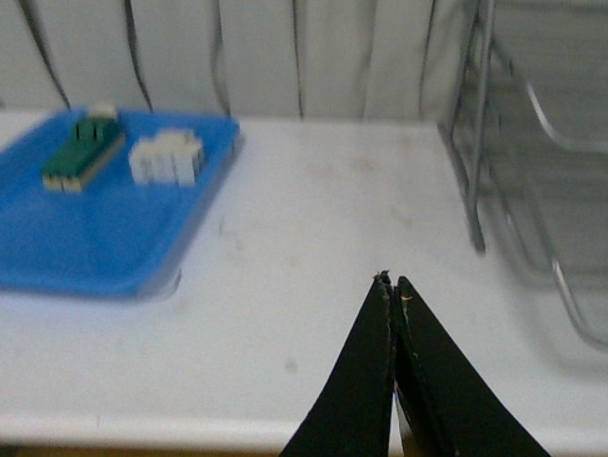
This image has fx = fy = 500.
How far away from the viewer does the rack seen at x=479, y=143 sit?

~51 centimetres

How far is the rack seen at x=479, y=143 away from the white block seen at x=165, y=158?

~34 centimetres

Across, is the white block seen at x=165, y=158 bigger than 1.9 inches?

yes

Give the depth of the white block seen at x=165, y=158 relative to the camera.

~56 centimetres

